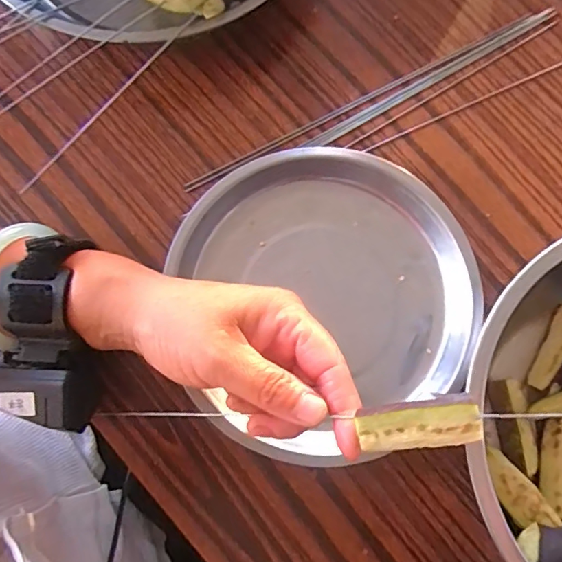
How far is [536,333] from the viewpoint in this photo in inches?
12.89

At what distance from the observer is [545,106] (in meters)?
0.36

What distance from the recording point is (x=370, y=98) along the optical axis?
355mm

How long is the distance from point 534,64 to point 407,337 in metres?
0.21

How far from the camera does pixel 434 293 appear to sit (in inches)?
12.84

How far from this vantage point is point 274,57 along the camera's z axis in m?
0.36

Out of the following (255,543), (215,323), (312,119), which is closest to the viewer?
(215,323)

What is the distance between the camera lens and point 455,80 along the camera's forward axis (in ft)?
1.18

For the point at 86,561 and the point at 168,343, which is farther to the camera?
the point at 86,561

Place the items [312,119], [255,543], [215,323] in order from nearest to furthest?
1. [215,323]
2. [255,543]
3. [312,119]

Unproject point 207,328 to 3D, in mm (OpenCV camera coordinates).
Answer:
(-33, 22, 233)

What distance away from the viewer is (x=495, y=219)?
34.3 centimetres

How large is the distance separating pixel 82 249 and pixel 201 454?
13.9cm

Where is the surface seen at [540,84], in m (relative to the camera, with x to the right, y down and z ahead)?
(0.180, -0.136, 0.359)

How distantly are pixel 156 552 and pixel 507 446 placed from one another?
310mm

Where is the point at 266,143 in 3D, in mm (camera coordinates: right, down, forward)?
(-10, -91, 342)

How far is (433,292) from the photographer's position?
32.6 centimetres

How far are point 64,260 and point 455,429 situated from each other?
0.20 m

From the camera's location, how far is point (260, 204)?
332 millimetres

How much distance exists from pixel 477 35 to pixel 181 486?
0.36 meters

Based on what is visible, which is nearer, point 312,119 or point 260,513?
point 260,513

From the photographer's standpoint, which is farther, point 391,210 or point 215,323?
point 391,210

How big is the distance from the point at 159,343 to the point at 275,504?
0.449 feet
